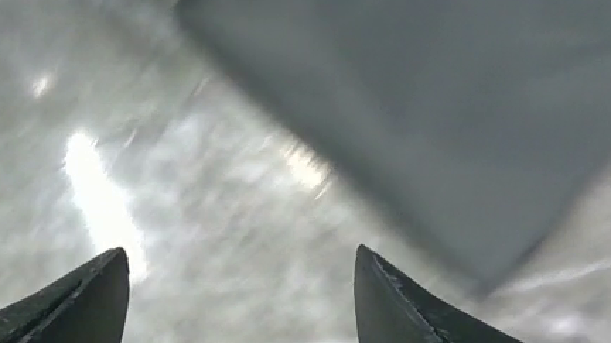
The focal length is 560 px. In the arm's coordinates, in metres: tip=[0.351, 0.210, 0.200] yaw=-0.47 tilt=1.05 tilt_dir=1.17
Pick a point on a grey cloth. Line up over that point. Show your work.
Grey cloth: pixel (453, 54)
Where the gripper would land: (289, 276)
Offset right in the image ≈ 0.103 m
Offset up in the image ≈ 0.138 m
Image right, in the arm's axes = (cos(yaw), sin(yaw)) = (cos(-0.47), sin(-0.47)) = (0.892, -0.453)
Image up, in the arm's axes = (-sin(yaw), cos(yaw)) = (0.453, 0.892)
Move = offset right * image right + offset up * image up = 0.103 * (0.892, -0.453) + 0.138 * (0.453, 0.892) = (0.154, 0.076) m
New position = tip + move = (0.351, 0.210) + (0.154, 0.076) = (0.505, 0.286) m
Length of the move = sqrt(0.154^2 + 0.076^2) = 0.172 m
Lined up before moving (within 0.02 m)? 0.172 >= 0.02, so no
